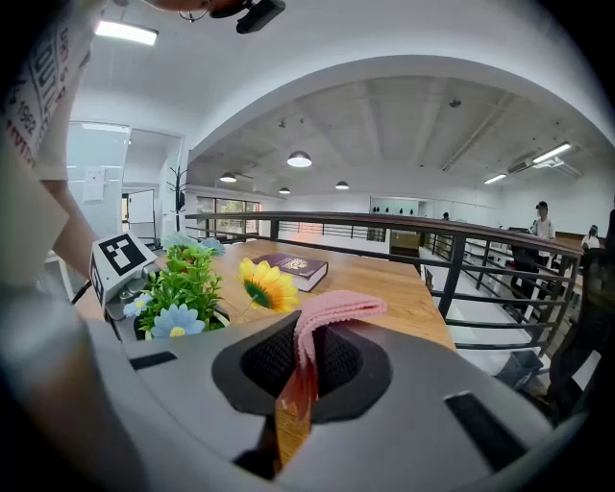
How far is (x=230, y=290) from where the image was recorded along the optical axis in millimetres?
347

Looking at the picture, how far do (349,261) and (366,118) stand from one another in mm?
4086

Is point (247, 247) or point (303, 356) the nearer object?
point (303, 356)

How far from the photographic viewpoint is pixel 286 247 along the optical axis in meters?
0.89

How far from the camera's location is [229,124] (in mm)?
1389

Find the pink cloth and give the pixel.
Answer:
[323,321]

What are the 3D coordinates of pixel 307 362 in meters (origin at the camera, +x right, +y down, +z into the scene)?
(0.000, 0.083, 0.084)

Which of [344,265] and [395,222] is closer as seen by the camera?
[344,265]

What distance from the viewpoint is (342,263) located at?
0.63m

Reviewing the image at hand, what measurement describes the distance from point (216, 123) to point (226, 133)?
192mm

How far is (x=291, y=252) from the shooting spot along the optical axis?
78.4 centimetres

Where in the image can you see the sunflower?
(267,283)

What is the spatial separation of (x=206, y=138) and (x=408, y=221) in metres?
2.67

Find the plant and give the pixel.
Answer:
[178, 288]

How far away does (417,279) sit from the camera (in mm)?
463

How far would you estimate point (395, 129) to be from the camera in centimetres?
300.9

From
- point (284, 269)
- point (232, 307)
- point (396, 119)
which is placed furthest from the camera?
point (396, 119)

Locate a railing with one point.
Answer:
(481, 258)

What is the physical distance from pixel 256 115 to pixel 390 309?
2.03 meters

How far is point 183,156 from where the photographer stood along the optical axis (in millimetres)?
1787

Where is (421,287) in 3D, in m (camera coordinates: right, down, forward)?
(0.373, 0.149, 0.396)
